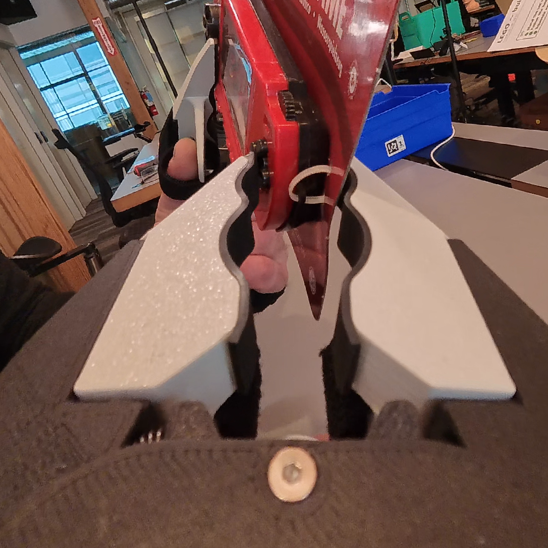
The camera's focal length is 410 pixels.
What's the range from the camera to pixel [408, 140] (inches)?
28.9 inches
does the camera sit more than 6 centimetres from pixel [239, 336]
yes
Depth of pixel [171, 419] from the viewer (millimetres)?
69 millimetres
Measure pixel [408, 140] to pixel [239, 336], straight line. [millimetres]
761 millimetres
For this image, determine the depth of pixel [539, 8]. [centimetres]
41.5 centimetres
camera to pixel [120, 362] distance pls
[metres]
0.072 metres
